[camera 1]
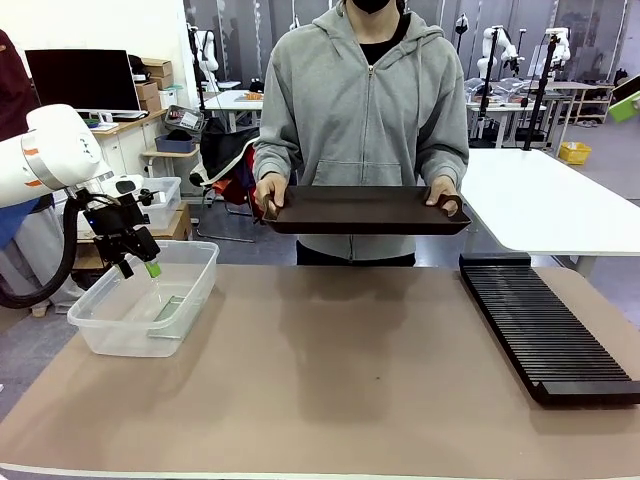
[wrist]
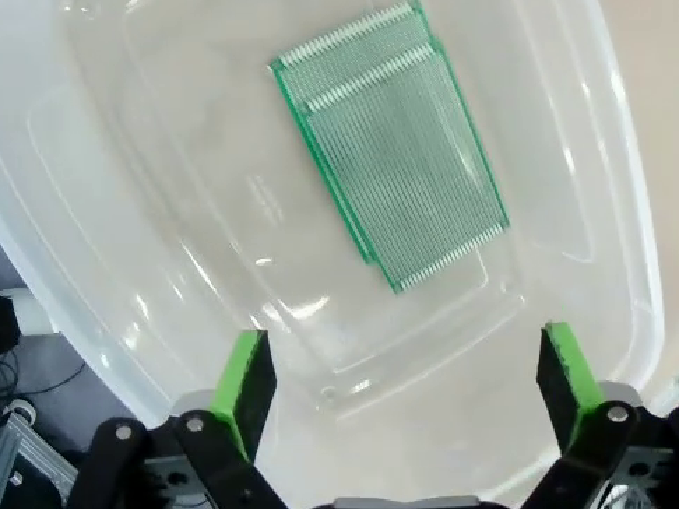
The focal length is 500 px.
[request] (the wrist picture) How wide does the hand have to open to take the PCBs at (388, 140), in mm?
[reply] Around 84 mm across.
